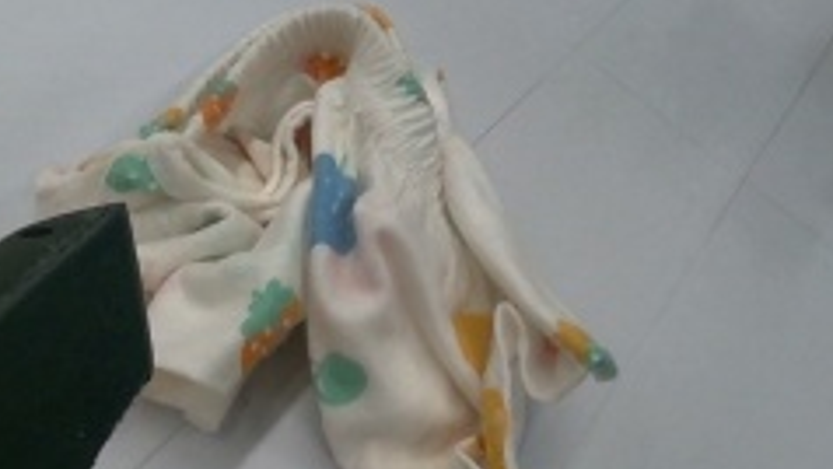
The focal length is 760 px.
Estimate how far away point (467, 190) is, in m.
0.222
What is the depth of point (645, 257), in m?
0.285
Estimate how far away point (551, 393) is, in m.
0.196
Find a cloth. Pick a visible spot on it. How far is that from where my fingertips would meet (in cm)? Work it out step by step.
Where the fingertips would meet: pixel (495, 271), depth ≈ 10.8 cm
Cloth: pixel (306, 190), depth ≈ 20.6 cm
Forward = object depth − fingertip depth = 20.6 − 10.8 = 9.8 cm
Right of the fingertips ≈ -4.7 cm
Down from the fingertips ≈ -2.6 cm
Straight-line distance = √(forward² + right² + down²) = √(9.8² + (-4.7)² + (-2.6)²) = 11.2 cm
